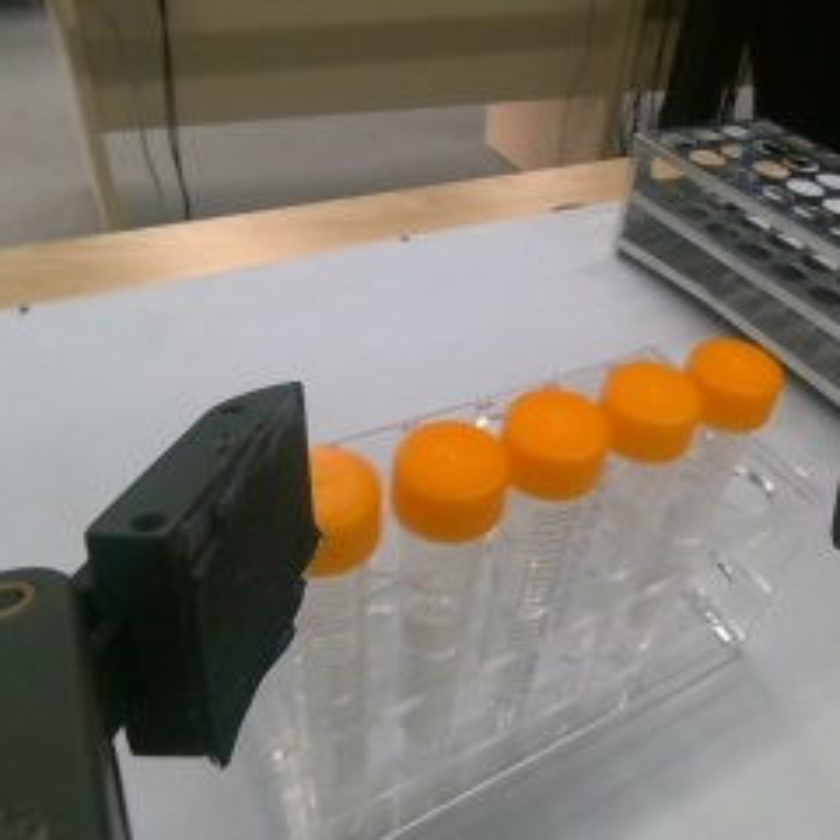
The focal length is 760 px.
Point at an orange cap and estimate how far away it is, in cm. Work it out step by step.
Pixel: (449, 460)
Edge pixels: (449, 421), (449, 540)
Size in the image = 540 − 421 = 119 px
Physical size ≈ 2.2 cm
Depth = focal length × physical size / size in the image = 760 × 2.2 / 119 = 14.1 cm
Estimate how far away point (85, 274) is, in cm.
42.0
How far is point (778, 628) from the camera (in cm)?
26.2
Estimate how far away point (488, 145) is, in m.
2.398
